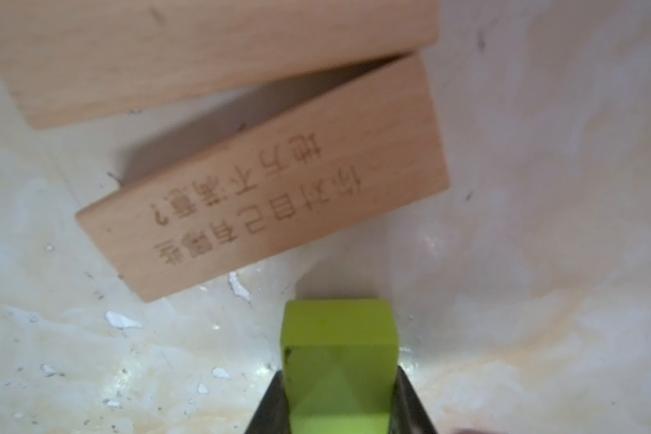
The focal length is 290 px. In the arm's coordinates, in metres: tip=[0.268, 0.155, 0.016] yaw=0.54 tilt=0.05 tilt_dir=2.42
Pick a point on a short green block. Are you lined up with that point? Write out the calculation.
Short green block: pixel (340, 342)
Where the gripper would land: (338, 387)
Gap right in the picture ≈ 0.000 m
Gap up in the picture ≈ 0.028 m
Picture right, in the arm's axes = (cos(yaw), sin(yaw)) = (cos(0.54), sin(0.54)) = (0.858, 0.514)
Picture up, in the arm's axes = (-sin(yaw), cos(yaw)) = (-0.514, 0.858)
Move = gap right × picture right + gap up × picture up = 0.000 × (0.858, 0.514) + 0.028 × (-0.514, 0.858) = (-0.014, 0.024) m
New position = tip + move = (0.268, 0.155) + (-0.014, 0.024) = (0.254, 0.179) m
Distance to move = √((-0.014)² + 0.024²) = 0.028 m
Lined up (within 0.02 m)? 0.028 ≥ 0.02, so no
